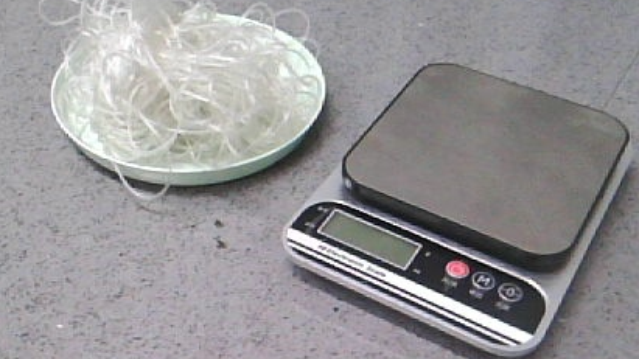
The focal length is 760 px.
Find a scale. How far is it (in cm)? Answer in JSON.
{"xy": [459, 215], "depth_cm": 41.4}
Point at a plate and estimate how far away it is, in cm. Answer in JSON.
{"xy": [151, 174], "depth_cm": 46.4}
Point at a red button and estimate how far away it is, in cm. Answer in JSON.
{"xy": [459, 269], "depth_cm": 40.5}
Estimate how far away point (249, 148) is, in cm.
46.9
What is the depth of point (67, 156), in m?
0.500
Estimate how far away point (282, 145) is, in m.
0.475
